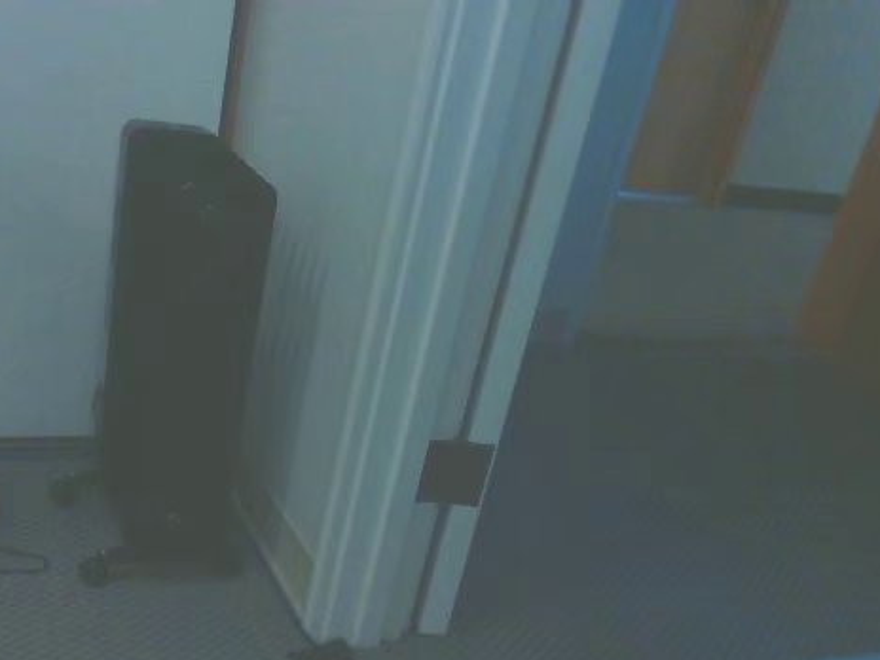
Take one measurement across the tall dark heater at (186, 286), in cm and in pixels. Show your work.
Physical size ≈ 72.1 cm
Endpoints: (159, 572), (202, 132)
Size in pixels = √((202 − 159)² + (572 − 132)²) = 442 px
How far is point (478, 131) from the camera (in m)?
1.487
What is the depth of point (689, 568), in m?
2.306
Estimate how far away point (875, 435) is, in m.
3.180
